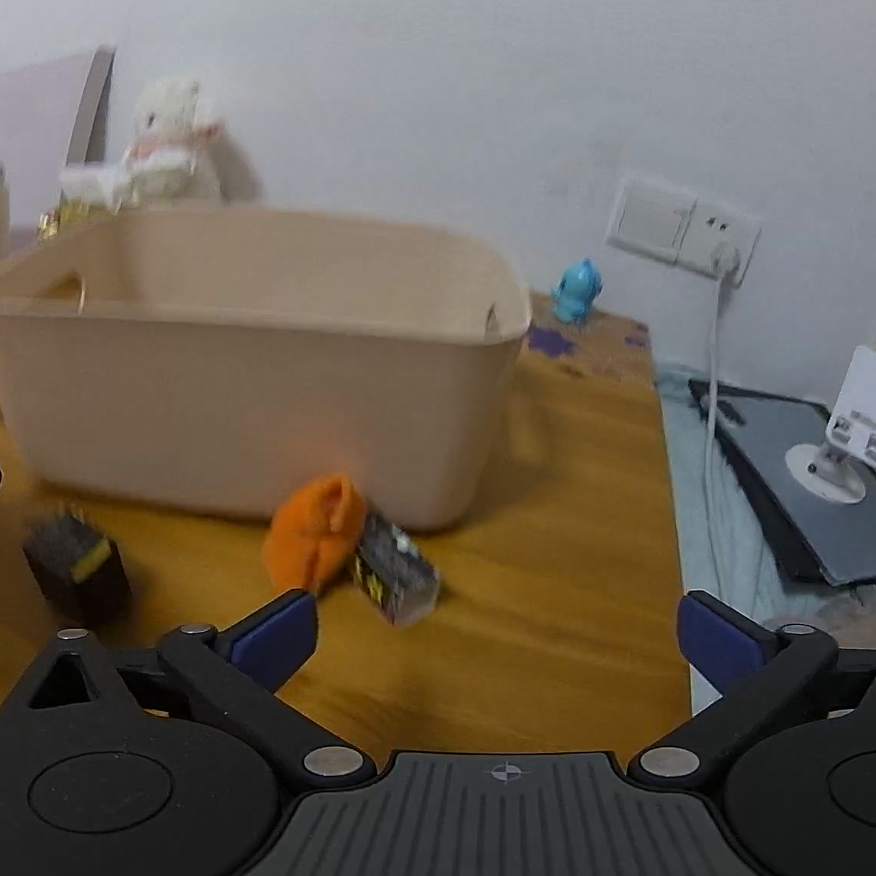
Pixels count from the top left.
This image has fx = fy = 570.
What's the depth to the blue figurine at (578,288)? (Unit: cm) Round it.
59 centimetres

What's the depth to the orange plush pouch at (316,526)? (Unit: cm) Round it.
23 centimetres

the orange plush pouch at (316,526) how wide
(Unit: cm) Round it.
4 centimetres

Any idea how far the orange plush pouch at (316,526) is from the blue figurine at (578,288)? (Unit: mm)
452 millimetres

